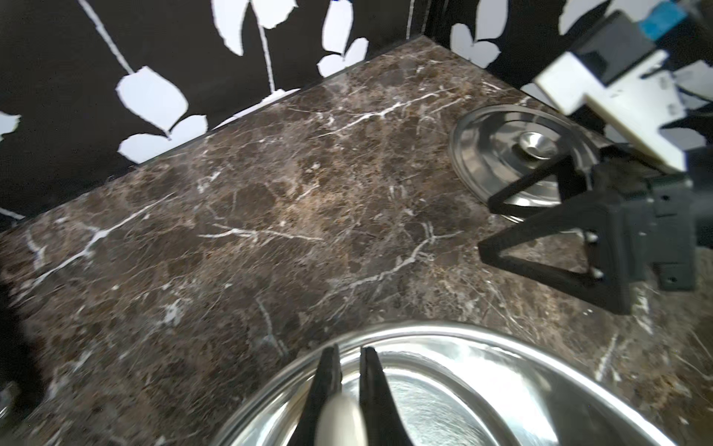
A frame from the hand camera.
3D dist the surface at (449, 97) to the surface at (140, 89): 53.3 centimetres
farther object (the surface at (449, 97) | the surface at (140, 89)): the surface at (449, 97)
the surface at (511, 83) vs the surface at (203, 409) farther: the surface at (511, 83)
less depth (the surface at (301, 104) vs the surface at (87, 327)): the surface at (87, 327)
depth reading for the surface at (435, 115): 47.8 centimetres
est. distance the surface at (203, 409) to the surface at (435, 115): 52.8 centimetres
